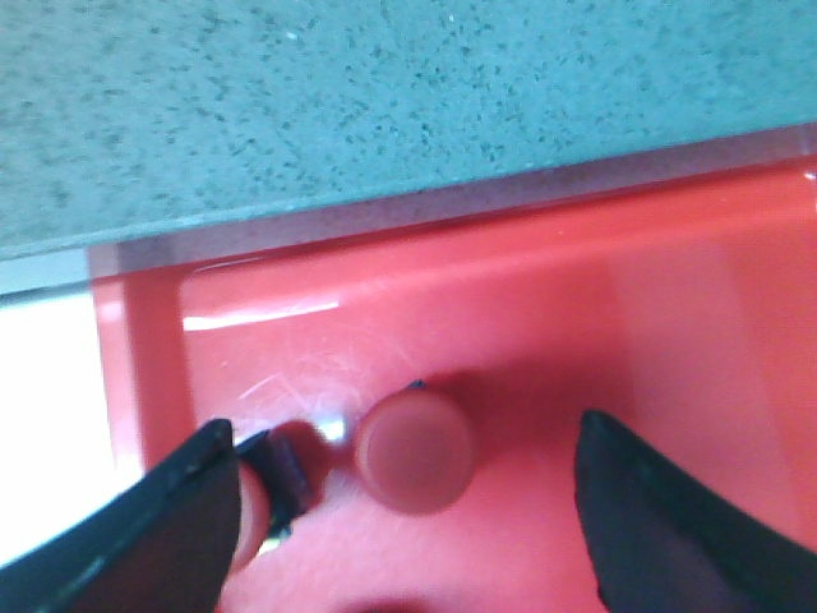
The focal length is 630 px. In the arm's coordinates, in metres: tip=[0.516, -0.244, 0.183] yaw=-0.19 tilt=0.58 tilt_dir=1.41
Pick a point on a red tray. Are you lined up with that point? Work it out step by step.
Red tray: at (656, 305)
Going straight down, the gripper lands at: (425, 452)
Gap right in the image ~ 0.098 m
Gap up in the image ~ 0.056 m
Image right, in the arm's axes = (cos(yaw), sin(yaw)) = (cos(-0.19), sin(-0.19)) = (0.982, -0.189)
Image up, in the arm's axes = (-sin(yaw), cos(yaw)) = (0.189, 0.982)
Move = gap right * image right + gap up * image up = 0.098 * (0.982, -0.189) + 0.056 * (0.189, 0.982) = (0.107, 0.036) m
New position = tip + move = (0.516, -0.244) + (0.107, 0.036) = (0.623, -0.208) m
Distance to move = sqrt(0.107**2 + 0.036**2) = 0.113 m
Lined up (within 0.02 m)? 0.113 >= 0.02, so no
